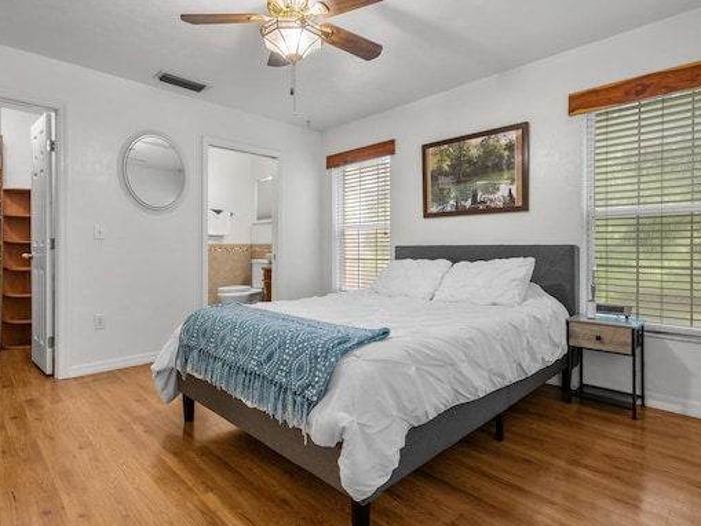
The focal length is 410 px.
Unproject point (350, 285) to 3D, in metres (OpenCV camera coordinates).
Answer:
(0.01, 0.27, 4.92)

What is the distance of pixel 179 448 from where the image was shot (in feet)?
7.39

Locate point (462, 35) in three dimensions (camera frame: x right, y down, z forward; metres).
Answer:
(0.78, -1.59, 2.75)

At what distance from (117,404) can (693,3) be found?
4.52m

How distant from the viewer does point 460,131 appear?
12.1 ft

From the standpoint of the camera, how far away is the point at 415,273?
3439 mm

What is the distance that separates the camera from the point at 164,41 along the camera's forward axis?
9.69ft

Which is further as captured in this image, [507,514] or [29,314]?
[29,314]

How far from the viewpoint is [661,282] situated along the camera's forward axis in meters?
2.64

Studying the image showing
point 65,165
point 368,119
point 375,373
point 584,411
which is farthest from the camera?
point 368,119

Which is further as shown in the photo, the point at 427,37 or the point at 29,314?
the point at 29,314

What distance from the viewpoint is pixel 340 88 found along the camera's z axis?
3727 mm

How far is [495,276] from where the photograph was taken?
9.62ft

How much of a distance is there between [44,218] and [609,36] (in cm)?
468

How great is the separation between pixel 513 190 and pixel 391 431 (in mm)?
2525

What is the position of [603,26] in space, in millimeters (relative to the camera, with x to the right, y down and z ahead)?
(1718, -1599, 2621)

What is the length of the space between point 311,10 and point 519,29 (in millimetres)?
1518

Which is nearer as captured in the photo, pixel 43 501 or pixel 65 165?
pixel 43 501

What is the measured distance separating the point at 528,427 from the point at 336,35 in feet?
8.34

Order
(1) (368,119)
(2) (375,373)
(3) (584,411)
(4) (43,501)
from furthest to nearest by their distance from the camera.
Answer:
(1) (368,119) > (3) (584,411) > (4) (43,501) > (2) (375,373)

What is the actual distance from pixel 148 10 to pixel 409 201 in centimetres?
265

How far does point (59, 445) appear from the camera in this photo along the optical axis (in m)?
2.30

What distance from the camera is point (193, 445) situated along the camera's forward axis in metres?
2.28
